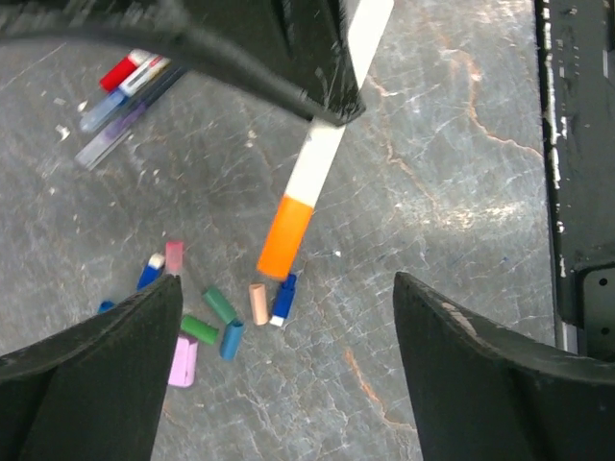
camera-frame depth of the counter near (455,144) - 308 millimetres
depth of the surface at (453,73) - 299 millimetres
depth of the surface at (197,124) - 304 millimetres
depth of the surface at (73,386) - 73 millimetres
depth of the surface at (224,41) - 105 millimetres
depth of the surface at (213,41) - 102 millimetres
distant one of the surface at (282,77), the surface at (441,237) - the surface at (441,237)
